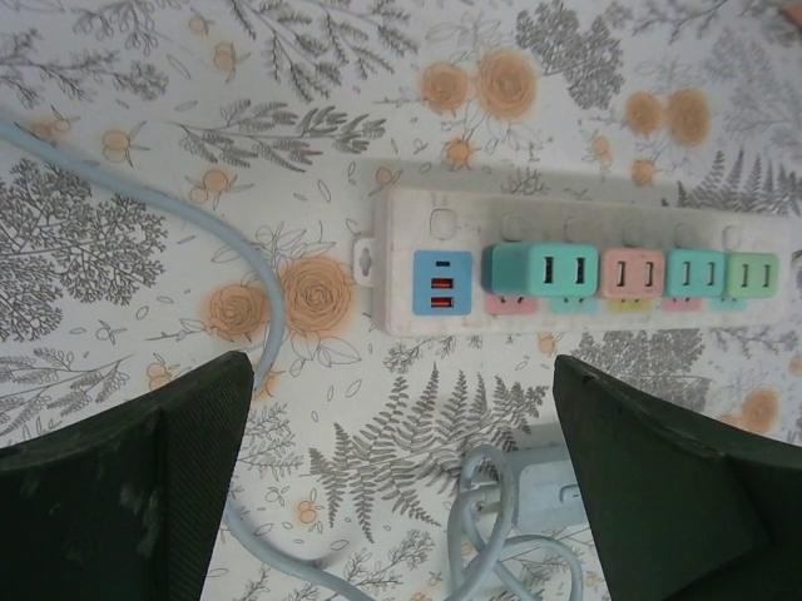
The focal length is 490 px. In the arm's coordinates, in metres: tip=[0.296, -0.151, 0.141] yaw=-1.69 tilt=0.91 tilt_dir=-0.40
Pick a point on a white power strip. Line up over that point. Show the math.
White power strip: pixel (416, 219)
Spot straight below the gripper: (322, 332)
Error right in the image ≈ 0.043 m
Error up in the image ≈ 0.061 m
Image right, in the arm's axes = (cos(yaw), sin(yaw)) = (cos(-1.69), sin(-1.69)) = (-0.119, -0.993)
Image up, in the arm's axes = (-sin(yaw), cos(yaw)) = (0.993, -0.119)
Move = error right × image right + error up × image up = 0.043 × (-0.119, -0.993) + 0.061 × (0.993, -0.119) = (0.055, -0.050) m
Target = tip + move = (0.296, -0.151) + (0.055, -0.050) = (0.351, -0.201) m
Length of the move = √(0.055² + (-0.050)²) = 0.074 m
Lined up to begin with (within 0.02 m)? 0.074 ≥ 0.02, so no
